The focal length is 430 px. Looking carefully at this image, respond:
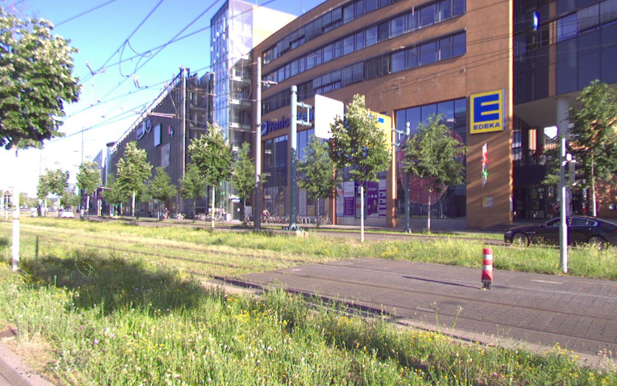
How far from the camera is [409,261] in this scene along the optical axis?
44.1 feet

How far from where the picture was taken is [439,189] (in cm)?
2894

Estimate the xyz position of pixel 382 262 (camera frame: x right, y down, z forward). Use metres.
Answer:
(2.36, 2.13, 13.40)

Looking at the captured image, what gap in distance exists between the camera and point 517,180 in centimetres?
3627

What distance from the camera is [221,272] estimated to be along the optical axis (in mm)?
11261

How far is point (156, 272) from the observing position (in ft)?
33.1

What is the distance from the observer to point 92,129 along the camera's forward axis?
895 inches

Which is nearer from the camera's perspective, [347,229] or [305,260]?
[305,260]

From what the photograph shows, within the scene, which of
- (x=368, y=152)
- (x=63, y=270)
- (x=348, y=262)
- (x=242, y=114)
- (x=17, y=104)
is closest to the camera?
(x=17, y=104)

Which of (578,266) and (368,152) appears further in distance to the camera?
(368,152)

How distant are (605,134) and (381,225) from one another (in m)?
21.0

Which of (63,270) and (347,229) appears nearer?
(63,270)

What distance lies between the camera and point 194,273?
1121 cm

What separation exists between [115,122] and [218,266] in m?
11.5

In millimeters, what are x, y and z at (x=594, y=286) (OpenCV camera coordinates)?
(6110, 1947, 8978)

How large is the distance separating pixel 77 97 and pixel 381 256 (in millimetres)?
9956

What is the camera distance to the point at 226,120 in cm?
5806

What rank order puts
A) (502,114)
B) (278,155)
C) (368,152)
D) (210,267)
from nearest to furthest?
(210,267), (368,152), (502,114), (278,155)

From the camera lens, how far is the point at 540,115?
1487 inches

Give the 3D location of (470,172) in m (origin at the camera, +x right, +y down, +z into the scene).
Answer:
(12.74, -1.55, 33.31)

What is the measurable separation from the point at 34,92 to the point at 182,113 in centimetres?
6731

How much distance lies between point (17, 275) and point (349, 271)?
731cm

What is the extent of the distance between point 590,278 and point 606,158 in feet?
49.3
